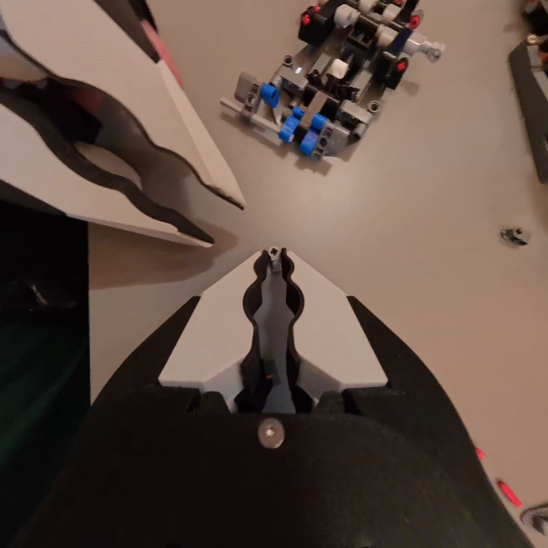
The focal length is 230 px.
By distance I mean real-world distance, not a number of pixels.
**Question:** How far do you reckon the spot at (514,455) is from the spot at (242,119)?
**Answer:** 289 mm

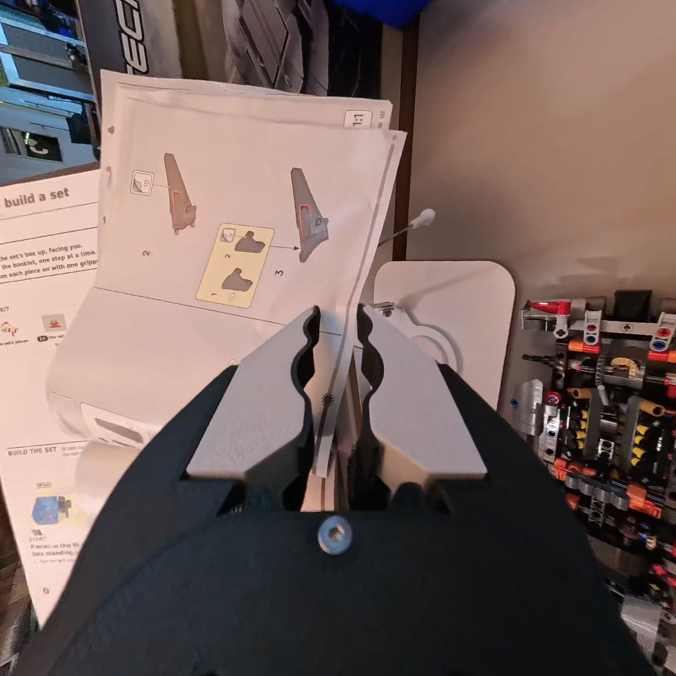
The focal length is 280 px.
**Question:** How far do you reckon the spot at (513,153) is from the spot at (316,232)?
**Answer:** 199 mm

